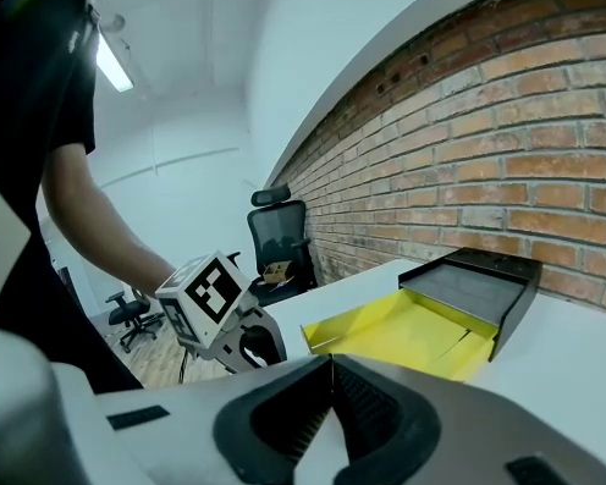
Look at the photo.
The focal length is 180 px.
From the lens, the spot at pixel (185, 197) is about 235 cm away.
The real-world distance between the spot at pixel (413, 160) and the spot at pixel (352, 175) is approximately 34 cm.
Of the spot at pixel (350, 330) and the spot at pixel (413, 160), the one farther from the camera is the spot at pixel (413, 160).
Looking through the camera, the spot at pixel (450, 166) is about 37 cm away.
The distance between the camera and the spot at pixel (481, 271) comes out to 25 cm.
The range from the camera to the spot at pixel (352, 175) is 80 cm.
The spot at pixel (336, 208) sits 101 cm from the camera.
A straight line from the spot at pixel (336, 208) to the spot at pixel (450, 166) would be 67 cm long.
